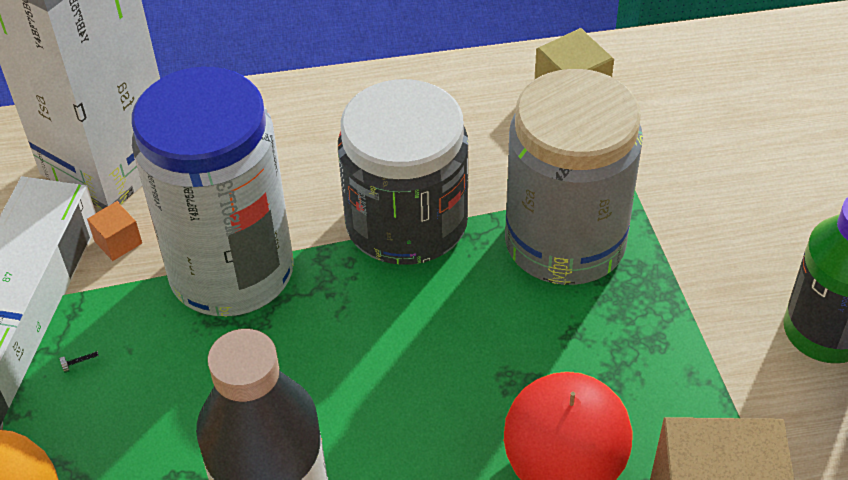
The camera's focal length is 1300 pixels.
I'd like the distance from the camera to the bottle at (x=257, y=416).
[a] 0.945 m
[b] 0.360 m
[c] 1.530 m
[d] 0.583 m
d
I'd like the distance from the camera to the jar at (x=404, y=171).
[a] 0.769 m
[b] 0.361 m
a
I'd like the distance from the camera to the bolt at (x=76, y=360).
[a] 1.495 m
[b] 0.788 m
b
I'd like the distance from the camera to the spot at pixel (x=834, y=104).
[a] 0.629 m
[b] 0.928 m
[c] 0.427 m
[d] 0.289 m
b
